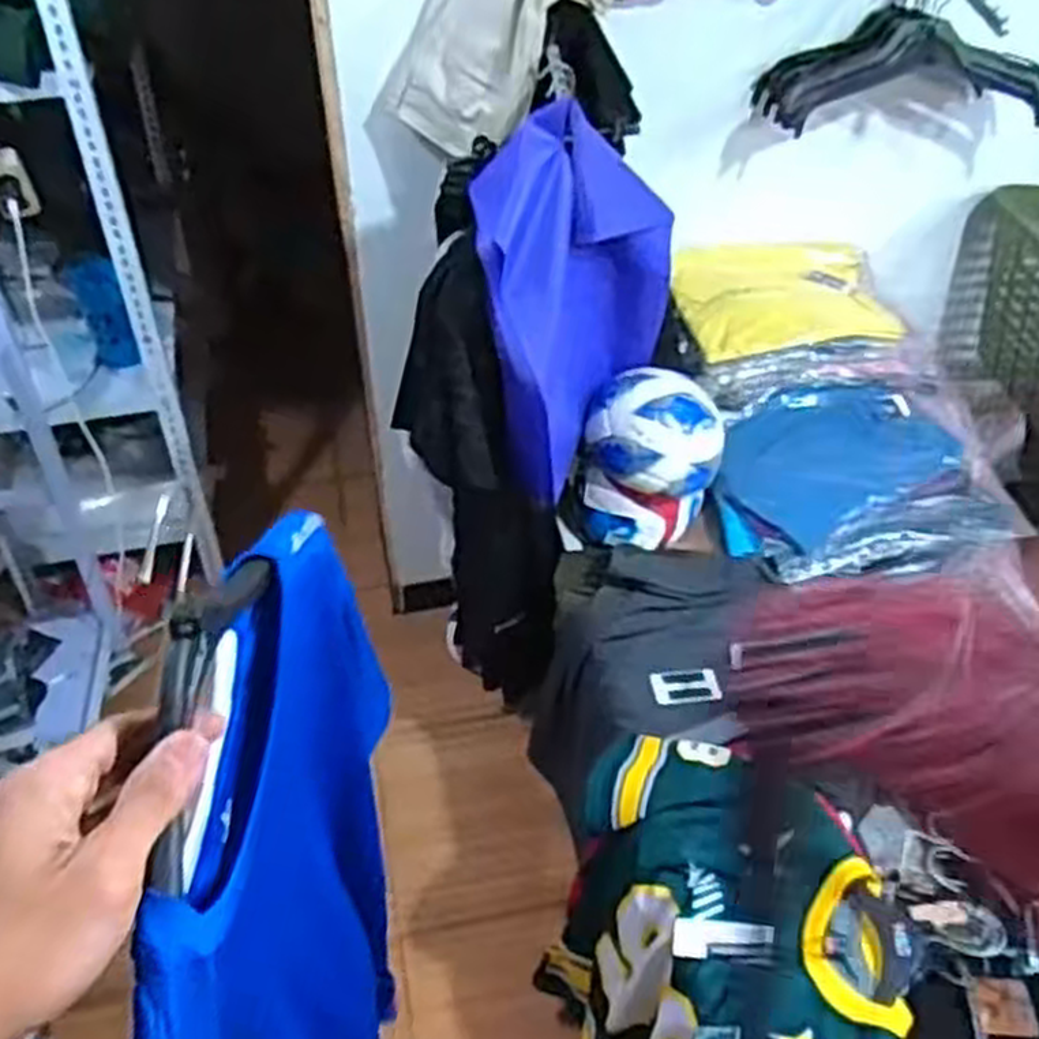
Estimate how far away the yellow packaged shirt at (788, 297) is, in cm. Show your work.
Endpoints: (674, 258), (905, 334)
Actual size ≈ 40.2 cm
Apparent size = √((905 − 674)² + (334 − 258)²) = 243 px
Focal length ≈ 1060 px
Distance = focal length × actual size ÷ apparent size = 1060 × 40.2 ÷ 243 = 175.4 cm
